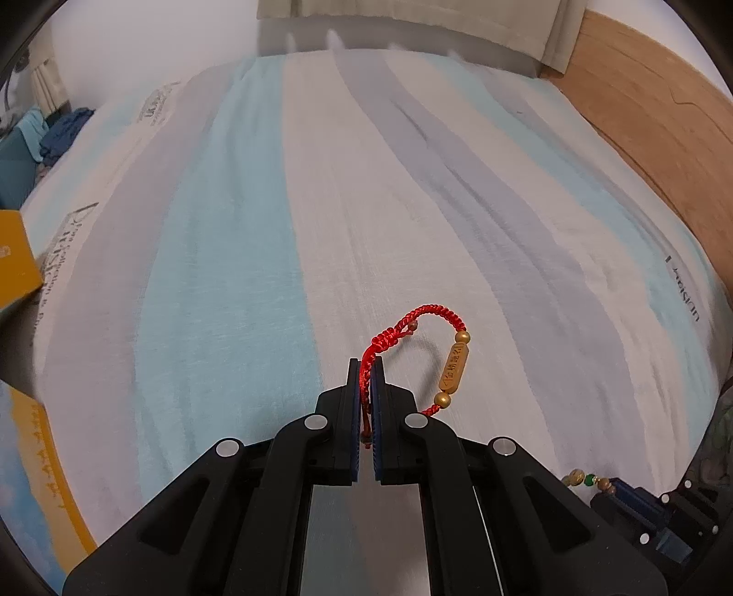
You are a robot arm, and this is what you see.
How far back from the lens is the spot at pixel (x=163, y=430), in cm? Maybe 13.8 centimeters.
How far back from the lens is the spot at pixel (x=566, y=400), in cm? Maybe 17.4 centimeters.
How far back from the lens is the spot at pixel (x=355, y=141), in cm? Maybe 35.7 centimeters.
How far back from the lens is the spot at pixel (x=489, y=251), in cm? Maybe 24.9 centimeters.
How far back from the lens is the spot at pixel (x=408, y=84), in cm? Maybe 54.6 centimeters.
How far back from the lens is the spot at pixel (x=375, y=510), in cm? Maybe 13.3 centimeters.
